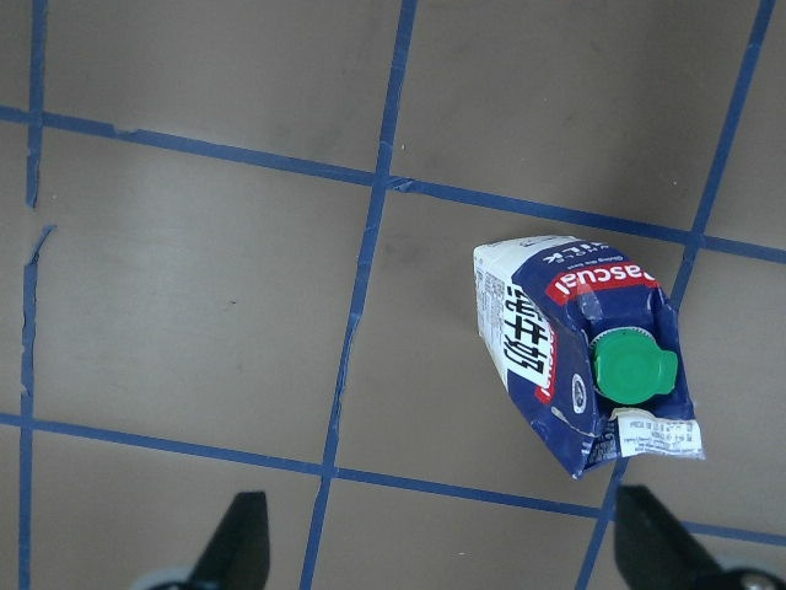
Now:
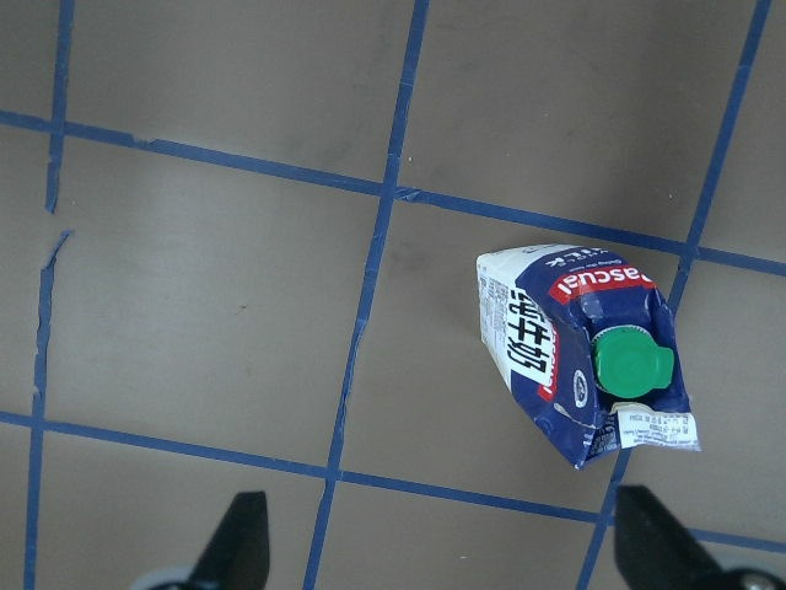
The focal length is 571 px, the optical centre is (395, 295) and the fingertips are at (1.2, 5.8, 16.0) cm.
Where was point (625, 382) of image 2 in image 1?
[626, 388]
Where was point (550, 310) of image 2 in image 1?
[547, 310]
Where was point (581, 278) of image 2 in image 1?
[580, 277]
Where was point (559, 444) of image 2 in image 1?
[557, 451]
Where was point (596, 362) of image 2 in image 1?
[595, 366]
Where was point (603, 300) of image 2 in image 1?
[603, 300]
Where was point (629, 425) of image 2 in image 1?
[630, 433]
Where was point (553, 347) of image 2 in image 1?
[550, 347]
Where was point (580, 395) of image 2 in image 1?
[578, 400]
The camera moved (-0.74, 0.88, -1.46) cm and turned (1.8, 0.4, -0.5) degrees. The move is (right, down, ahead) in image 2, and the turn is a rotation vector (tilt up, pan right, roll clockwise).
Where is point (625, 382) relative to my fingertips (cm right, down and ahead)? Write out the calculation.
Same point in image 1: (626, 388)
Lens distortion: small
Without the rotation = (626, 388) rotated by (-1.8, -0.4, 0.5) degrees = (622, 408)
Disparity in y = 408 - 382 = 26 px
Pixels from centre = 408 - 295 = 113 px
Depth = (focal length * move down - pixels from centre * move ahead) / disparity = (571 * 0.88 - 113 * (-1.46)) / 26 = (502.48 - (-164.98)) / 26 = 667.46 / 26 = 25.7 cm
Right of the camera = (x - centre x) * depth / focal length = (625 - 395) * 25.7 / 571 = 10.4 cm
Down from the camera = (y - centre y) * depth / focal length = (382 - 295) * 25.7 / 571 = 3.9 cm
Offset = (right, down, depth) - fingertips = (10.4, 3.9, 25.7) - (1.2, 5.8, 16.0) = (9.2, -1.9, 9.7) cm
Between the fingers? no
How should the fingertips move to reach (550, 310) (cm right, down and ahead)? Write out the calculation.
Same point in image 1: (547, 310)
Lens distortion: small
Without the rotation = (547, 310) rotated by (-1.8, -0.4, 0.5) degrees = (543, 329)
Disparity in y = 329 - 310 = 19 px
Pixels from centre = 329 - 295 = 34 px
Depth = (focal length * move down - pixels from centre * move ahead) / disparity = (571 * 0.88 - 34 * (-1.46)) / 19 = (502.48 - (-49.64)) / 19 = 552.12 / 19 = 29.1 cm
Right of the camera = (x - centre x) * depth / focal length = (550 - 395) * 29.1 / 571 = 7.9 cm
Down from the camera = (y - centre y) * depth / focal length = (310 - 295) * 29.1 / 571 = 0.8 cm
Offset = (right, down, depth) - fingertips = (7.9, 0.8, 29.1) - (1.2, 5.8, 16.0) = (6.7, -5.0, 13.1) cm
Between the fingers? no
